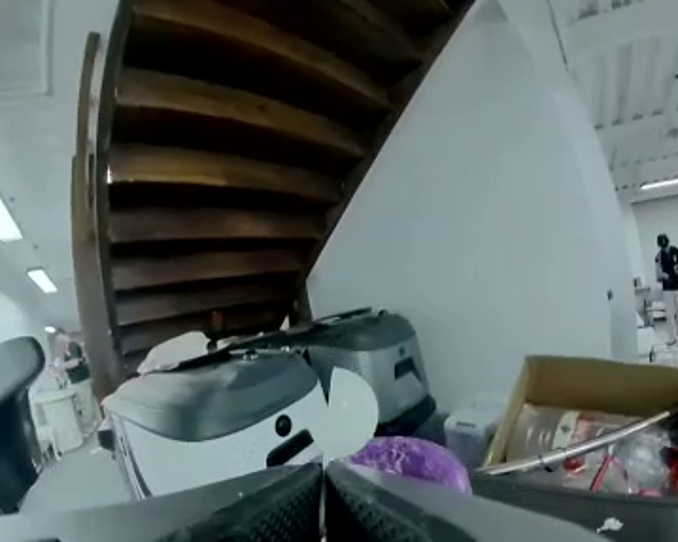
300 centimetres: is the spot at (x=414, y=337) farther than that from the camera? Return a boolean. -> False
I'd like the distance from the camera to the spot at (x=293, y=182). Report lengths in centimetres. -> I'd estimate 143.0 centimetres.
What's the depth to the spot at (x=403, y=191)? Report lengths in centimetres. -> Its depth is about 147.4 centimetres.
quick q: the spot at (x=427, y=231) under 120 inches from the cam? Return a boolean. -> True
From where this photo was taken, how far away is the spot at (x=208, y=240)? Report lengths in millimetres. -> 1382 millimetres from the camera.
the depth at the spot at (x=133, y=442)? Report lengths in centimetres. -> Looks like 49.3 centimetres.
